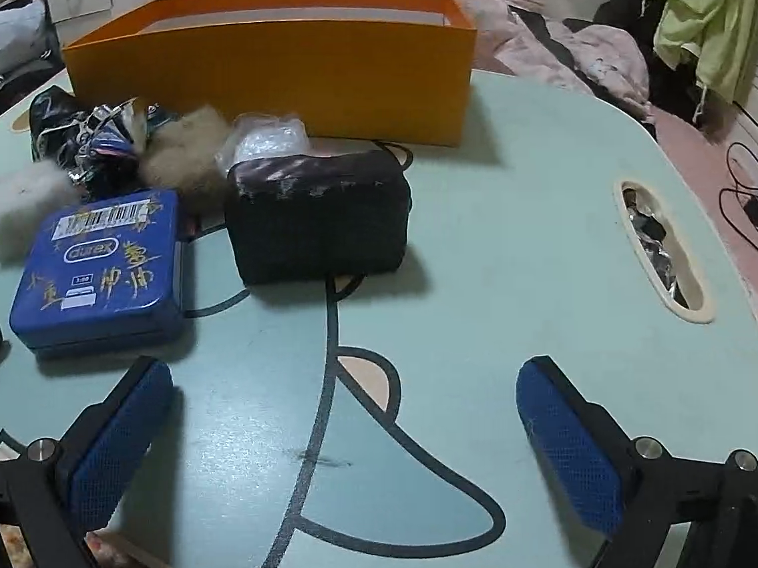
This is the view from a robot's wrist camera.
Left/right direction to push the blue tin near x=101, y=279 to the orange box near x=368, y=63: right.
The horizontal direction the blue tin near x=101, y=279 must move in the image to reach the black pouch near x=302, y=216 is right.
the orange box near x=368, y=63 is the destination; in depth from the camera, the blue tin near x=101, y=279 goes farther
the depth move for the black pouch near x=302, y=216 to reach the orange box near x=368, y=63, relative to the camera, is farther
